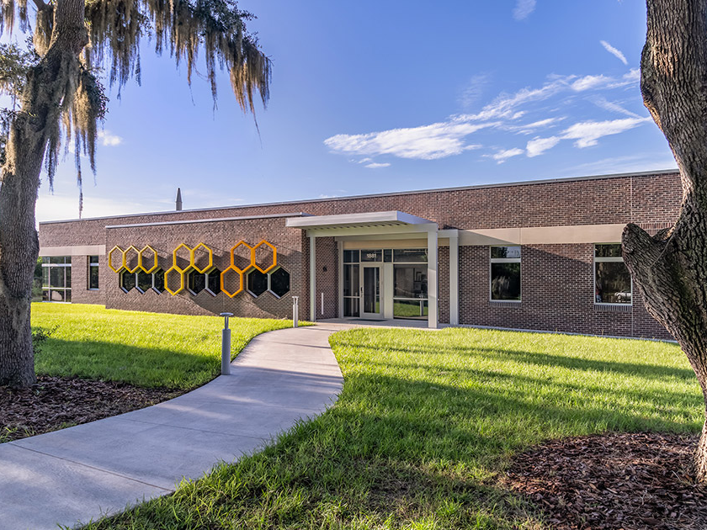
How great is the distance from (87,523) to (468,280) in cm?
1566

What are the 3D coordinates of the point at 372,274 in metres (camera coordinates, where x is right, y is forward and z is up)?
(0.81, 20.54, -0.41)

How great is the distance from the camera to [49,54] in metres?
7.17

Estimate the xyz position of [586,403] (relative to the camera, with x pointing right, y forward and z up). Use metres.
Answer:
(3.25, 6.72, -1.93)

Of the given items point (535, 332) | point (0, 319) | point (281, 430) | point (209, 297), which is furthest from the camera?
point (209, 297)

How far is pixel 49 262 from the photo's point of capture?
31.0m

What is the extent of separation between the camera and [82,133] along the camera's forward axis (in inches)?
326

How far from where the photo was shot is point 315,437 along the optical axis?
5101 millimetres

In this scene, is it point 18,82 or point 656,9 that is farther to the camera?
point 18,82

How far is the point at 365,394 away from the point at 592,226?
473 inches

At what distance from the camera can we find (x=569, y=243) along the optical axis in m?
16.1

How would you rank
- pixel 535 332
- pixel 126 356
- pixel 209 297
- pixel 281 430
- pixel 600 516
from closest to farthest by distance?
pixel 600 516, pixel 281 430, pixel 126 356, pixel 535 332, pixel 209 297

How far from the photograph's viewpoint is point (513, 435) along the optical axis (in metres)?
5.29

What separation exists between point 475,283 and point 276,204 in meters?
10.9

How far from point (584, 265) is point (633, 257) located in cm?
1321

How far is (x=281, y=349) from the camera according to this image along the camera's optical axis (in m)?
11.6

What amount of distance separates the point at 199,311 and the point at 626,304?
54.4 ft

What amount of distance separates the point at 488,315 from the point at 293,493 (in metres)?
14.5

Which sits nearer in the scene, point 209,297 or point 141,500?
point 141,500

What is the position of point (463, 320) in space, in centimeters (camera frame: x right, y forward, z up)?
(405, 1779, -203)

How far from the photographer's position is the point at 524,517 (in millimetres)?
3481

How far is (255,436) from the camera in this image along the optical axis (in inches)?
210
